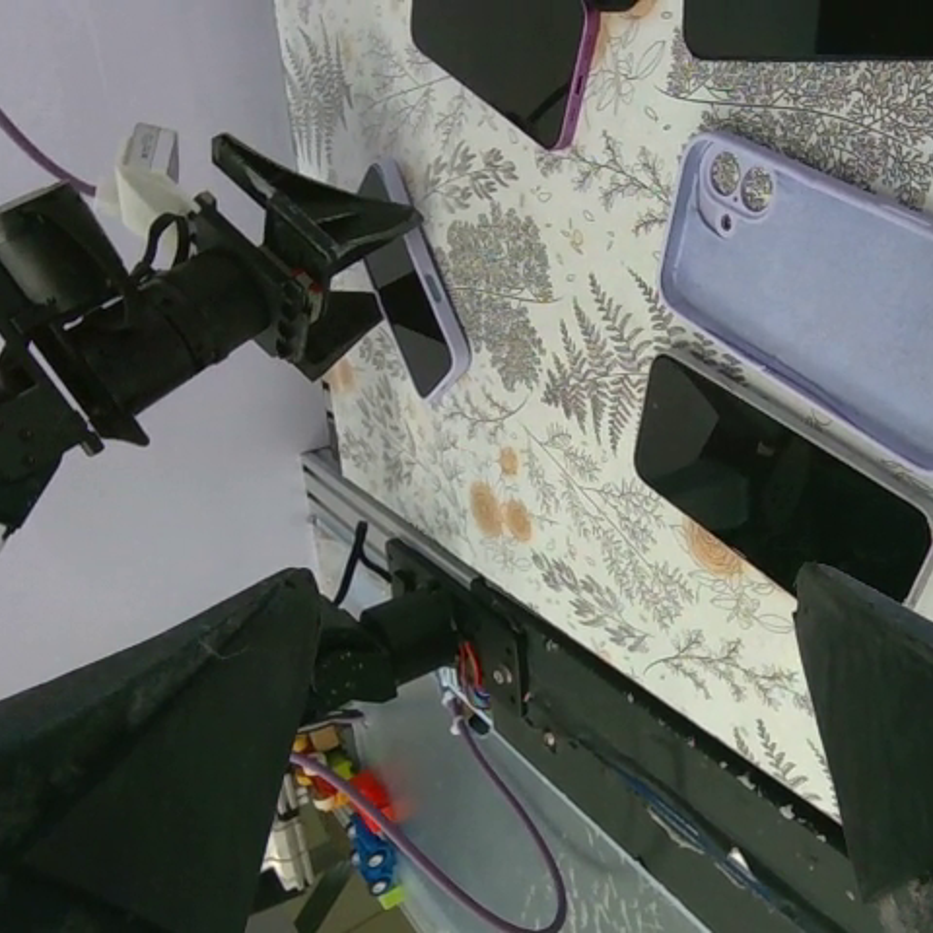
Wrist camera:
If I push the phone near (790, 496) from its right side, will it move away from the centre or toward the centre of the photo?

toward the centre

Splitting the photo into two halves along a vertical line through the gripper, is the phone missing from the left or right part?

left

